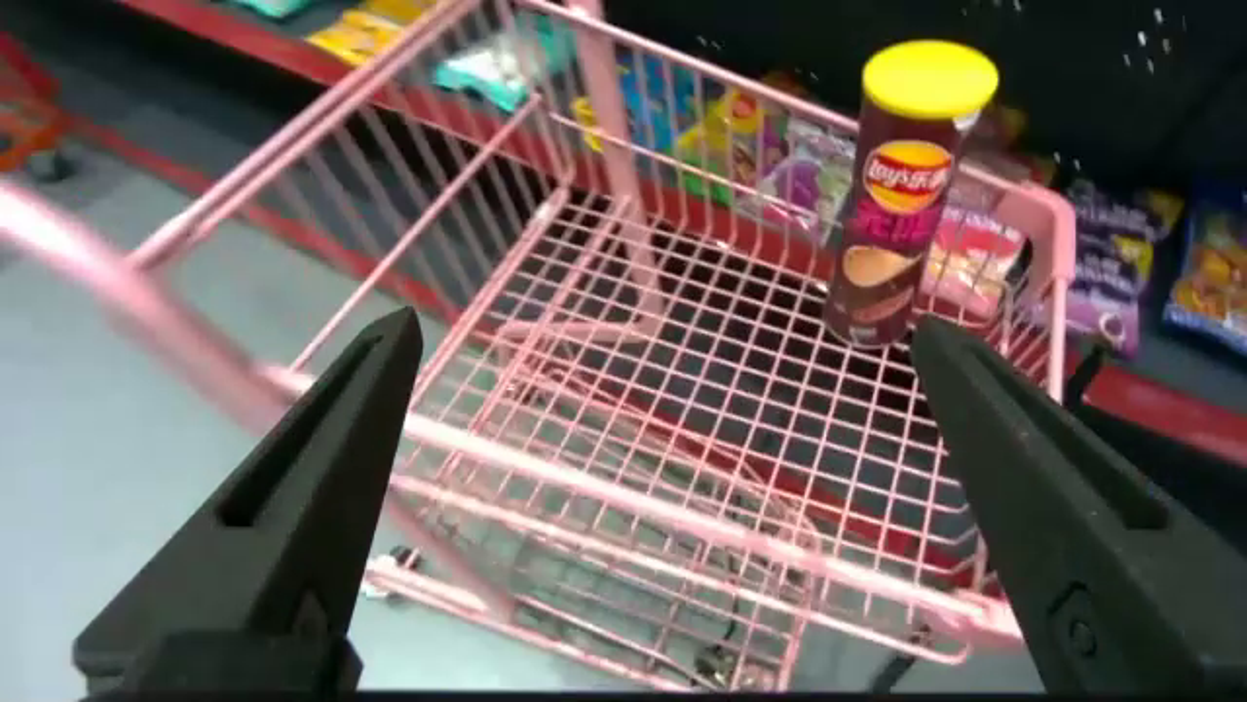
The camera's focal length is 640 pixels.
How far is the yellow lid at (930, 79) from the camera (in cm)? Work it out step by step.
True size ≈ 7.2 cm
Edge pixels: (862, 79), (998, 79)
Apparent size = 998 - 862 = 136 px
Depth = focal length · true size / apparent size = 640 · 7.2 / 136 = 33.9 cm
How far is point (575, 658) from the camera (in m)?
0.863
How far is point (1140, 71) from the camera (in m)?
0.656
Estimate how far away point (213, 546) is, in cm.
7.4
